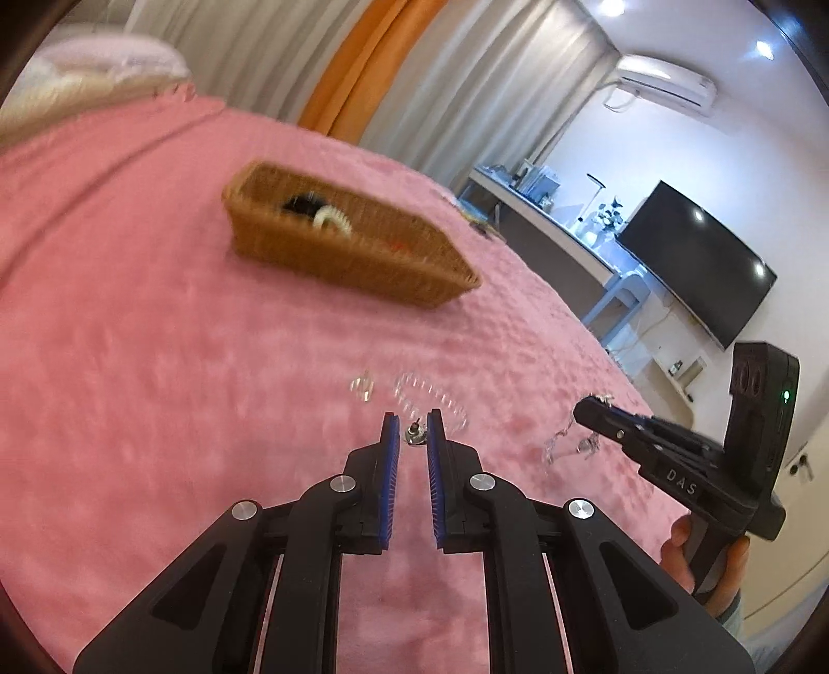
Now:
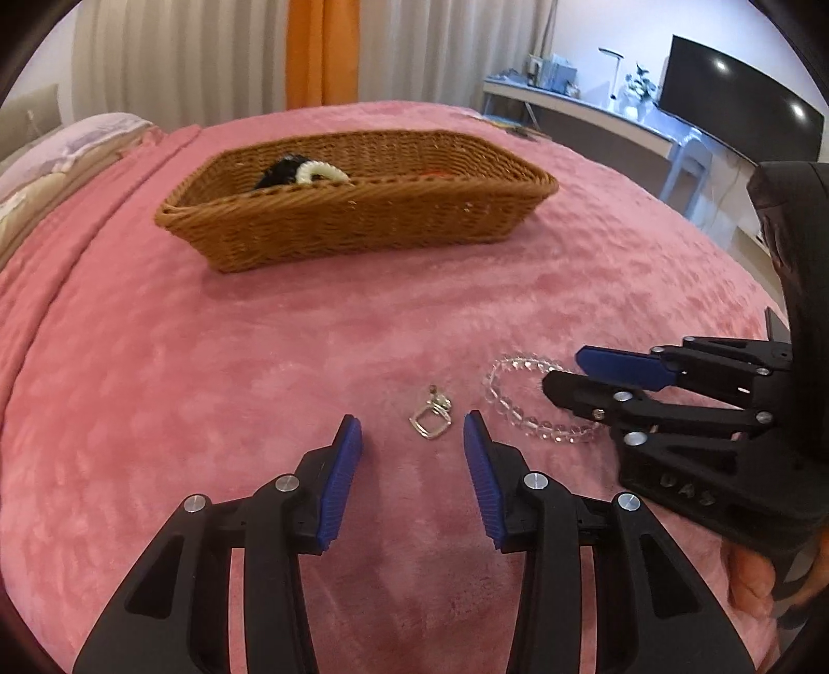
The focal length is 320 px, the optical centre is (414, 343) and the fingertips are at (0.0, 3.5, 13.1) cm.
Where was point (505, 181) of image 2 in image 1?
[447, 270]
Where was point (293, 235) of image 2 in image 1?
[302, 254]
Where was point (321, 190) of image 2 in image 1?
[331, 234]
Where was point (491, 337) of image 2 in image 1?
[404, 362]
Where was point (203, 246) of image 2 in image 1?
[242, 231]
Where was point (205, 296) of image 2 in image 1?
[227, 269]
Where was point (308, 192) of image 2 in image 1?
[327, 234]
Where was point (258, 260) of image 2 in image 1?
[271, 259]
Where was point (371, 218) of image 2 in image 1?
[355, 266]
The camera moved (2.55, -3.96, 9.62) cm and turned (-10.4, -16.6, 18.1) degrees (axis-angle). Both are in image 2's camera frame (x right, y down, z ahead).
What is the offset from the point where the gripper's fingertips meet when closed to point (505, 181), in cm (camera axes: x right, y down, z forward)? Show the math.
In image 1: (447, 270)
Lens distortion: too large to triangulate
Depth by eye ~ 18.2 cm
Right of the camera ~ 5.9 cm
Down from the camera ~ -10.4 cm
From the fingertips = (right, down, depth) - fingertips = (5.9, -10.4, 18.2) - (0.0, 3.5, 13.1) = (5.9, -13.9, 5.1) cm
Between the fingers? no
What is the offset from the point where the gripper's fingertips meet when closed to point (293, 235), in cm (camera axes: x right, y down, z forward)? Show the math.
In image 1: (302, 254)
Lens distortion: small
Corrected for the turn = (302, 254) rotated by (10.4, 16.6, -18.1) degrees = (364, 222)
Shift in x = 364 - 293 = 71 px
Pixels from centre = 364 - 414 = -50 px
Depth = (focal length * move right - pixels from centre * move ahead) / shift = (320 * 2.55 - (-50) * 9.62) / 71 = (816 - (-481)) / 71 = 1297 / 71 = 18.3 cm
Right of the camera ~ -7.6 cm
Down from the camera ~ -6.8 cm
From the fingertips = (right, down, depth) - fingertips = (-7.6, -6.8, 18.3) - (0.0, 3.5, 13.1) = (-7.6, -10.3, 5.2) cm
Between the fingers? no
